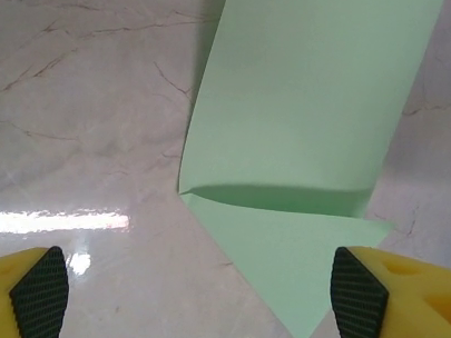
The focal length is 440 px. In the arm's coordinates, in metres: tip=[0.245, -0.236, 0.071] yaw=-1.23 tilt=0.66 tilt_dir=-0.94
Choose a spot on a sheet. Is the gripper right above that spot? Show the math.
Sheet: pixel (317, 59)
Where the gripper would land: (91, 181)
Error right in the picture ≈ 0.093 m
Error up in the picture ≈ 0.029 m
Picture right, in the arm's axes = (cos(yaw), sin(yaw)) = (cos(-1.23), sin(-1.23)) = (0.334, -0.942)
Picture up, in the arm's axes = (-sin(yaw), cos(yaw)) = (0.942, 0.334)
Move = error right * picture right + error up * picture up = 0.093 * (0.334, -0.942) + 0.029 * (0.942, 0.334) = (0.058, -0.078) m
Target = tip + move = (0.245, -0.236) + (0.058, -0.078) = (0.303, -0.314) m
Distance to move = sqrt(0.058^2 + (-0.078)^2) = 0.097 m
Lined up (within 0.02 m)? 0.097 >= 0.02, so no
